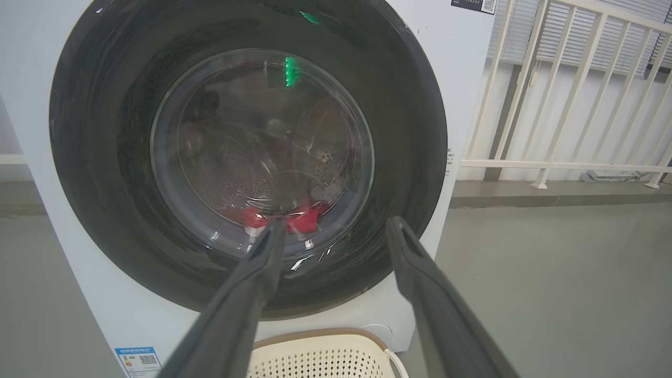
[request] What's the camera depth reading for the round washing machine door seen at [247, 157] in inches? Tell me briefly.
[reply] The camera is 16.6 in from the round washing machine door seen at [247, 157].
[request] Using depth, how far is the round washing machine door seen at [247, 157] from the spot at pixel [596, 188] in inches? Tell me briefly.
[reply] It comes to 83.2 in.
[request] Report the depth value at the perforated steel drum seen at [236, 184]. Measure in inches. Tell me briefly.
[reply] Approximately 17.4 in.
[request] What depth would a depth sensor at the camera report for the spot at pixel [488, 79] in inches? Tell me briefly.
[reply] 51.4 in from the camera.
